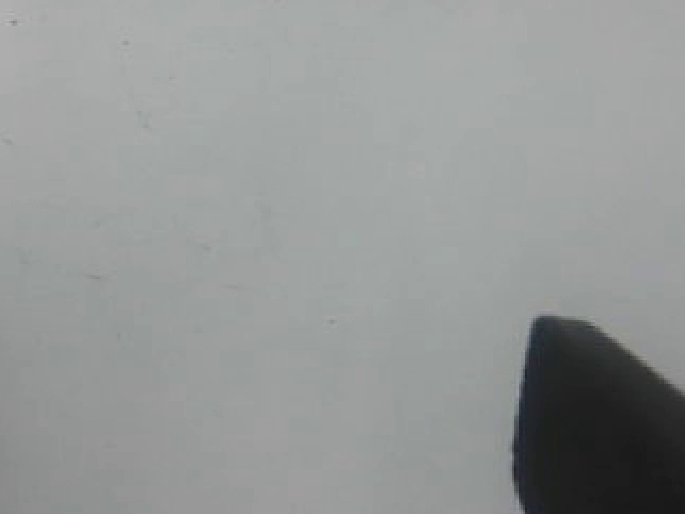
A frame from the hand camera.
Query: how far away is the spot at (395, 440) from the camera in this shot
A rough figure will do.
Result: Approximately 391 mm
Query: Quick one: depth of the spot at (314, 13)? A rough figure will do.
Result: Approximately 513 mm
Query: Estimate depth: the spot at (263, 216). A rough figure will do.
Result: Approximately 440 mm
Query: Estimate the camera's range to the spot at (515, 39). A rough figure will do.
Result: Approximately 514 mm
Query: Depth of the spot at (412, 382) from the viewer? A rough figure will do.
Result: Approximately 404 mm
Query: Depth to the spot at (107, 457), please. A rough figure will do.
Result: Approximately 378 mm
